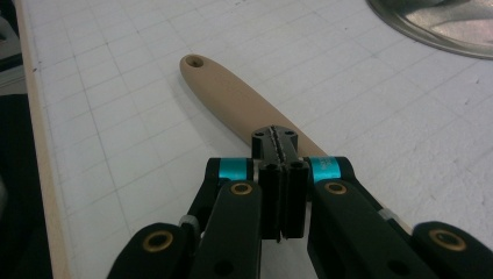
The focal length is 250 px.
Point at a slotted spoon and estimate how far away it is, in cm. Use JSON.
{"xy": [233, 105], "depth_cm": 11.9}
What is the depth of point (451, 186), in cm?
10.9
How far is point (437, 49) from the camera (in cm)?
15.6
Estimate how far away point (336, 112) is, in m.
0.135
